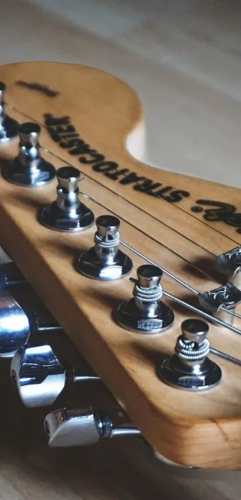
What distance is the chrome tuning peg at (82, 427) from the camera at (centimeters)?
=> 36.8 centimetres
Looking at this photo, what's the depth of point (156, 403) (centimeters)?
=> 34.2 centimetres
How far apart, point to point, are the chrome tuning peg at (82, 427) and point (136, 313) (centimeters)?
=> 3.9 centimetres
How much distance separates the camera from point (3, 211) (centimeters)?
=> 43.5 centimetres
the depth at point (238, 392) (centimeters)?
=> 34.9 centimetres
